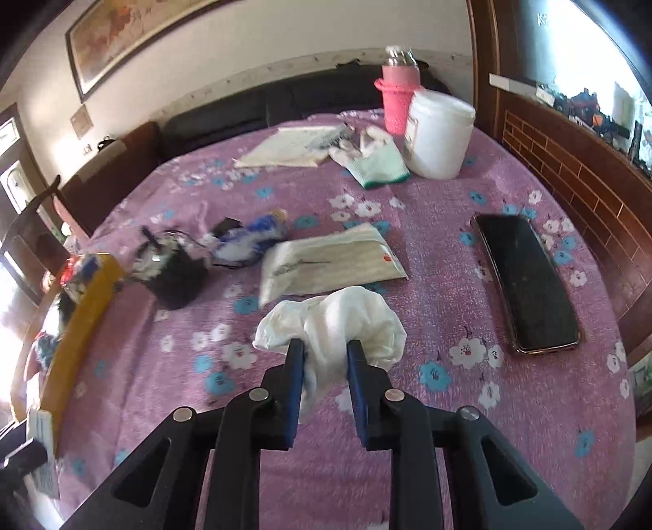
Using depth, how far is the crumpled white cloth at (338,318) from the pink bottle at (397,98)? Report lengths in cm.
Answer: The distance separating the crumpled white cloth at (338,318) and the pink bottle at (397,98) is roughly 43.0 centimetres.
Could you estimate how far the black phone at (526,281) is from the camera? Report lengths in cm.
Answer: The camera is separated from the black phone at (526,281) by 16.6 centimetres.
If you measured from the camera, would the flat white packet at (334,261) or the crumpled white cloth at (338,318) be closer?
Answer: Of the two, the flat white packet at (334,261) and the crumpled white cloth at (338,318), the one nearest the camera is the crumpled white cloth.
How far off is the white tub at (440,135) from whoever took this picture? Report lengths in cm.
Answer: The white tub at (440,135) is at a depth of 23.6 centimetres.
is pixel (501,404) further away than 20 centimetres from cam
Answer: No
So how far away from us is the pink bottle at (397,98) in this picture? Report lengths in cm.
Answer: The pink bottle at (397,98) has a depth from the camera of 34.4 centimetres.
which one closer to camera, pixel (176,243) or pixel (305,433)?
Answer: In the comparison between pixel (176,243) and pixel (305,433), the closer to the camera is pixel (305,433).
What's the z-distance of the blue-white soft toy at (253,241) from the camera? Report lengths in cm.
Answer: The blue-white soft toy at (253,241) has a depth from the camera of 22.0 centimetres.
